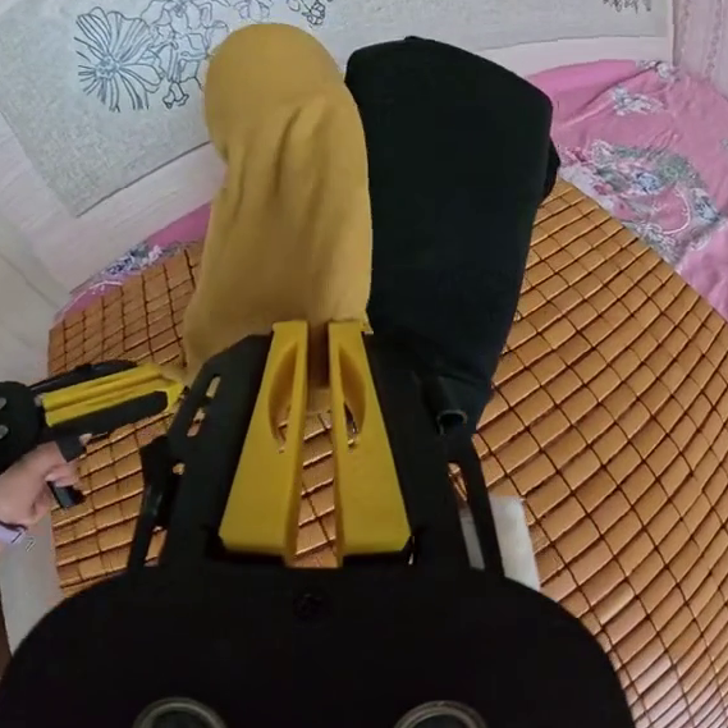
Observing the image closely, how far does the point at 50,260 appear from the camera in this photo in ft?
1.516

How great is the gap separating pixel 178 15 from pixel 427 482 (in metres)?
0.616

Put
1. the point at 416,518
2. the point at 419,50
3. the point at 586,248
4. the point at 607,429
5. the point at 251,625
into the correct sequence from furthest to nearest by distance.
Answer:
the point at 586,248, the point at 607,429, the point at 419,50, the point at 416,518, the point at 251,625

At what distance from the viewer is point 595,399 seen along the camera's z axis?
333 millimetres

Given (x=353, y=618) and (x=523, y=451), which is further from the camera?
(x=523, y=451)

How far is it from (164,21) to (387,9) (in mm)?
365

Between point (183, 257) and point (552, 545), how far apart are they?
60.5 centimetres

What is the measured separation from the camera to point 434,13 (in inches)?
17.60

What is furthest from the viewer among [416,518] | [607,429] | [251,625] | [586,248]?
[586,248]

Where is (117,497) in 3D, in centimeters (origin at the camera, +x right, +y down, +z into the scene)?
(-27.4, 16.1, 33.6)

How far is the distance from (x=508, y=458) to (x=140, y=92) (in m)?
0.662

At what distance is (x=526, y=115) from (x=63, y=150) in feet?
2.019

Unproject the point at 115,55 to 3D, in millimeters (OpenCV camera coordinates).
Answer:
(-337, -428, 300)

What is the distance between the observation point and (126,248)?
52.2 centimetres

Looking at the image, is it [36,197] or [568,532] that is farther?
[36,197]

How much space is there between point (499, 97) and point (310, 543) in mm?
417

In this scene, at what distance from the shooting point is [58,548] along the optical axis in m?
0.308

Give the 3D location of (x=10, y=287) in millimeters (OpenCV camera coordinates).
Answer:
(-844, -161, 580)

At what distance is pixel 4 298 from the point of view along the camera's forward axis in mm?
586

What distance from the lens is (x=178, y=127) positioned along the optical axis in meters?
0.424

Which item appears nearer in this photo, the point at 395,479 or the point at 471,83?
the point at 395,479

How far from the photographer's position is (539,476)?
310mm

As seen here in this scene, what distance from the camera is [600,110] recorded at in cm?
58.3
